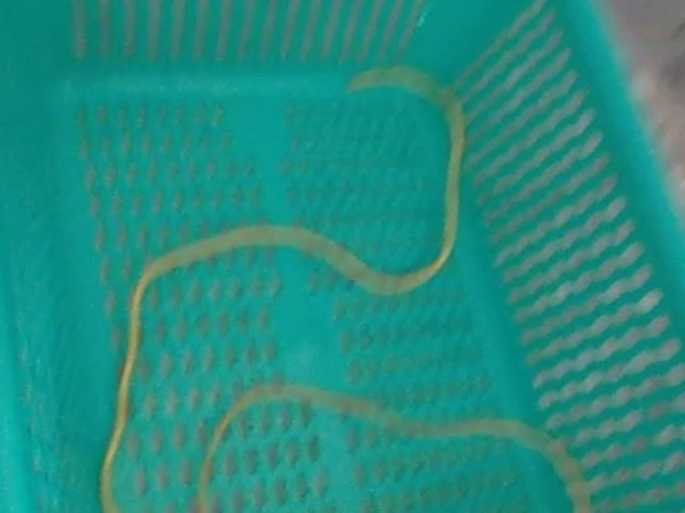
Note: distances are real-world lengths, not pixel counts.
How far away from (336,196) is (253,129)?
5.2 cm

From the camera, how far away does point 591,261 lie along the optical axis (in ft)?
1.093

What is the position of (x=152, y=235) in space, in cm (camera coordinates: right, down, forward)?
(-8.3, -0.9, 34.4)

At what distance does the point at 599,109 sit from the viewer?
12.98 inches

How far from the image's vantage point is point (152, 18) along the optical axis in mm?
355

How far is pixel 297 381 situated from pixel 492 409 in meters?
0.096

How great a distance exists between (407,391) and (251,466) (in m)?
0.080

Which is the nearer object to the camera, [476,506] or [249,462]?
[249,462]

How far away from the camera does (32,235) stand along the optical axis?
11.19 inches

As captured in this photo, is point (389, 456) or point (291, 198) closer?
point (389, 456)

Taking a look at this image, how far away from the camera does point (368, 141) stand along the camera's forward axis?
40.2cm

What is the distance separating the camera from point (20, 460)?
0.653 feet

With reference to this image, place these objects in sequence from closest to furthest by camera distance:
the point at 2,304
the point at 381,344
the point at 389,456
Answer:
the point at 2,304
the point at 389,456
the point at 381,344

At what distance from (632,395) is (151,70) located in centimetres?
26.2

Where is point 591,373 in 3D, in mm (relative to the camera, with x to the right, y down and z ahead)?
(109, 51, 332)

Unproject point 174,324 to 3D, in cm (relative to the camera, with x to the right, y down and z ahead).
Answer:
(-7.1, 2.9, 33.0)

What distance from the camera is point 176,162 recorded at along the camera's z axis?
364 millimetres

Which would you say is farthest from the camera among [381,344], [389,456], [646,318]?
[381,344]

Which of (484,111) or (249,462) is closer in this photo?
(249,462)

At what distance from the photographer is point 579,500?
0.335m

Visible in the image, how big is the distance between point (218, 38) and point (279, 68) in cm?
3.6

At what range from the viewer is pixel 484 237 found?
38.8 cm

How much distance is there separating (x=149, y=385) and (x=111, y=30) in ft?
0.519
